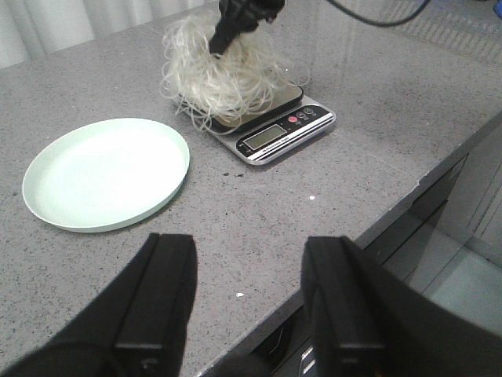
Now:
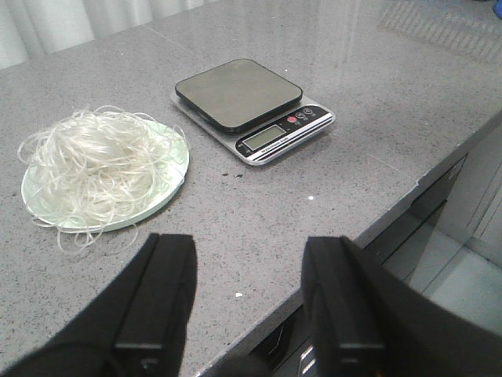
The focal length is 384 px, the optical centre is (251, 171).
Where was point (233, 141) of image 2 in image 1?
[234, 141]
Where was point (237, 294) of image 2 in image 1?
[238, 294]
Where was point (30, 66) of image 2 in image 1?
[31, 65]
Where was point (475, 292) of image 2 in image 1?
[475, 292]
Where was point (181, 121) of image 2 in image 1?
[182, 120]
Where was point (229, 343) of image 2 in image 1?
[230, 343]
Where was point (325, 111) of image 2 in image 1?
[326, 111]
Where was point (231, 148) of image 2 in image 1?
[232, 148]
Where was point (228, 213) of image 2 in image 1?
[229, 213]
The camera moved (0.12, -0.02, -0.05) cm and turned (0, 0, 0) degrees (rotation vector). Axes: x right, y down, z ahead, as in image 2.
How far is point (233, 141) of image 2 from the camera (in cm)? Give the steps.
In image 1: (234, 141)
Lens distortion: small
Without the rotation = (234, 141) rotated by (0, 0, 0) degrees = (234, 141)
Parallax in x = 234 − 233 = 1 px, too small to triangulate
Estimated depth ≈ 46.7 cm
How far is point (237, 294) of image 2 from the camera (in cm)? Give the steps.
In image 1: (238, 294)
Lens distortion: small
Without the rotation = (238, 294) rotated by (0, 0, 0) degrees = (238, 294)
Parallax in x = 238 − 237 = 1 px, too small to triangulate
Estimated depth ≈ 34.2 cm
